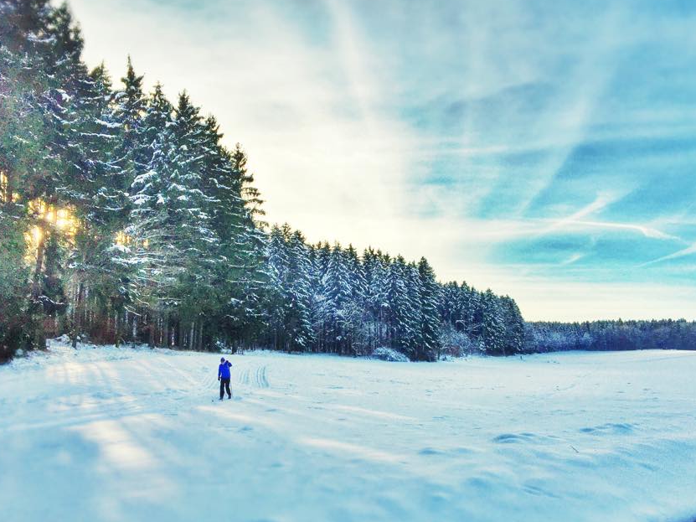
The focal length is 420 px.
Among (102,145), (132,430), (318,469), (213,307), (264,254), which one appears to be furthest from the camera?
(264,254)

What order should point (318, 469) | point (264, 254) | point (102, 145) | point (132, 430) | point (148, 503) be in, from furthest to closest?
1. point (264, 254)
2. point (102, 145)
3. point (132, 430)
4. point (318, 469)
5. point (148, 503)

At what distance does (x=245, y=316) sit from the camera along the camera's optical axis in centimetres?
3536

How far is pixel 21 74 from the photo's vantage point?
47.4 feet

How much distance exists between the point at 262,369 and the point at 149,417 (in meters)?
13.8

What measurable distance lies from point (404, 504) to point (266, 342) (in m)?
50.1

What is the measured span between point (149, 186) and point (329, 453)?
24534 mm

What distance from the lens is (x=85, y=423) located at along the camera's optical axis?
8567 mm

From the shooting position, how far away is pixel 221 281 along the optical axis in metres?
30.5

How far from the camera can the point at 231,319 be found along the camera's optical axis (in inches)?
1350

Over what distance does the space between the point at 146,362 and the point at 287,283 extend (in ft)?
98.7

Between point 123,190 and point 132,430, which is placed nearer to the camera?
point 132,430

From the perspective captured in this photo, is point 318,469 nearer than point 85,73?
Yes

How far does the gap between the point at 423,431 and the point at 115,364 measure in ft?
47.9

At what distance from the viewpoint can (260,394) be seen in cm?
1452

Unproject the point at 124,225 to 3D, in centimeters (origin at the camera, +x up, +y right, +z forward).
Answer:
(188, -1216, 2359)

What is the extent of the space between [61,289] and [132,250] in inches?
262

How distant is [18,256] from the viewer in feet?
46.0

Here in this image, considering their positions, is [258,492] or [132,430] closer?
[258,492]

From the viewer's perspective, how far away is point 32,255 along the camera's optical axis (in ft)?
63.7

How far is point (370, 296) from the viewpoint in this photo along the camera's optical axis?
59959 mm

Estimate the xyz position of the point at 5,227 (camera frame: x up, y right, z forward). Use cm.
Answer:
(102, -1065, 1364)

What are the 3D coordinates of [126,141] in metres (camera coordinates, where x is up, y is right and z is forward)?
(7.91, -14.71, 28.97)
